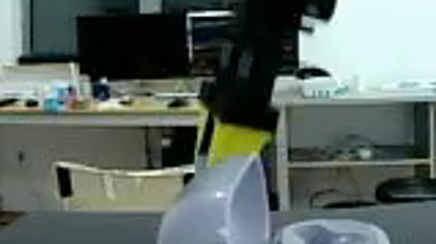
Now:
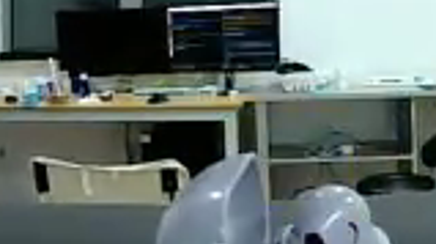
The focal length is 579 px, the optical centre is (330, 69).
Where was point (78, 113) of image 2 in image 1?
[98, 117]
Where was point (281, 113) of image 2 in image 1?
[300, 118]
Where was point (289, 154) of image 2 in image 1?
[307, 158]
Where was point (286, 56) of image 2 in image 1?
[305, 60]
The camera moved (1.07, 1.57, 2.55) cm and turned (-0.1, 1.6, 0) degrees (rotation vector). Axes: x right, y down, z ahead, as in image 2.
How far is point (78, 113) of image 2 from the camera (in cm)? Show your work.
In image 1: (98, 117)
Lens distortion: too large to triangulate
Depth ~ 215.7 cm
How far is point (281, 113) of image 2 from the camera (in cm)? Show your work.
In image 1: (300, 118)
Lens distortion: small
With the camera's turn undone = (300, 118) rotated by (0.1, -1.6, 0) degrees = (284, 117)
Parallax in y = 117 - 113 = 4 px, too small to triangulate
Depth ~ 279.7 cm
